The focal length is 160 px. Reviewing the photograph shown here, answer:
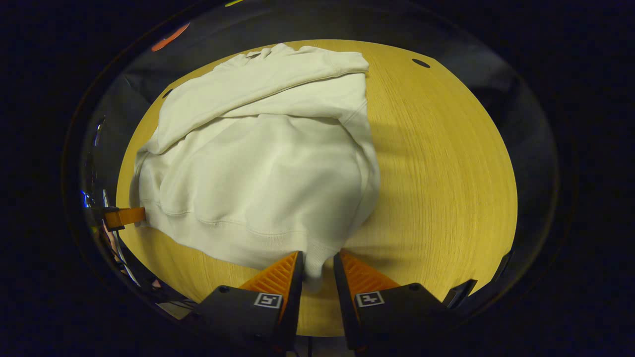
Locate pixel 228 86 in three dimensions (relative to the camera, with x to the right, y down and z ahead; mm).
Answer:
(-164, -199, 205)

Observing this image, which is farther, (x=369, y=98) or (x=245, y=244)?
(x=369, y=98)

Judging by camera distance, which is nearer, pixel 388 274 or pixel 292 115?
pixel 388 274

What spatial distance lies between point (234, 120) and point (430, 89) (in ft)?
1.151

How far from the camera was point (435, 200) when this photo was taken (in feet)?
0.460

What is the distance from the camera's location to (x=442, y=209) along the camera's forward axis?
0.447 ft

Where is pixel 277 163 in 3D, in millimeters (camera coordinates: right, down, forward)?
(-38, -19, 141)

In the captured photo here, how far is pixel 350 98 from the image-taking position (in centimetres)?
17.1

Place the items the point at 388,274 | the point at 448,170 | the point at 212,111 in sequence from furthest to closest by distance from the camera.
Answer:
the point at 212,111 → the point at 448,170 → the point at 388,274

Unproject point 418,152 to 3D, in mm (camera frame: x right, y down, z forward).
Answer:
(118, -40, 158)

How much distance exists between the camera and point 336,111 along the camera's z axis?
0.153 meters

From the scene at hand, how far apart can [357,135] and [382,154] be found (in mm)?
37

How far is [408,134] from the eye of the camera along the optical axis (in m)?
0.166

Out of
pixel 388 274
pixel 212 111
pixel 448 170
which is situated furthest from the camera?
pixel 212 111

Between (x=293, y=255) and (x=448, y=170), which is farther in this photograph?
(x=448, y=170)

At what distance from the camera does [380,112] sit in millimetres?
178

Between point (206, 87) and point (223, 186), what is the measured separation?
0.951ft

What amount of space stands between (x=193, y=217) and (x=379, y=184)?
205 mm

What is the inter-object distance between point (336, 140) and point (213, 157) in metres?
0.133

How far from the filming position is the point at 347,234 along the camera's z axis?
0.134 metres

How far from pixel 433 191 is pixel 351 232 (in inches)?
4.15

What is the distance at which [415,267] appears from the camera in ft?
0.394

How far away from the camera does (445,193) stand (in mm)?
141
